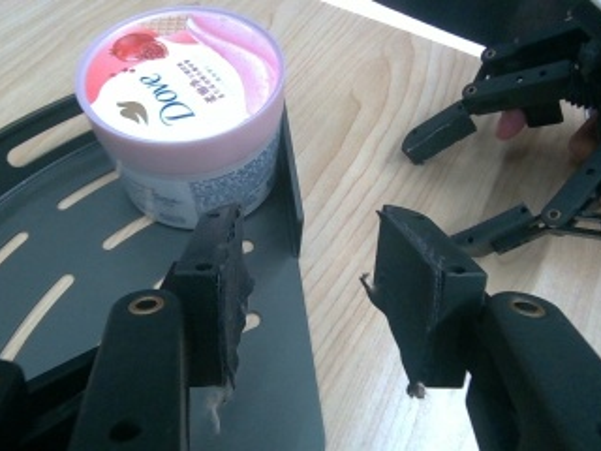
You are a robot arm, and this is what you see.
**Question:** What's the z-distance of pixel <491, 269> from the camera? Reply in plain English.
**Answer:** Pixel <491, 269> sits about 0.225 m away.

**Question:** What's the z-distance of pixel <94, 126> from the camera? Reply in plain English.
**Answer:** Pixel <94, 126> sits about 0.170 m away.

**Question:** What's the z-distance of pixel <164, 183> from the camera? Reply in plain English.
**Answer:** Pixel <164, 183> sits about 0.183 m away.

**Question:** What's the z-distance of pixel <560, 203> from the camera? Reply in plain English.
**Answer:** Pixel <560, 203> sits about 0.196 m away.

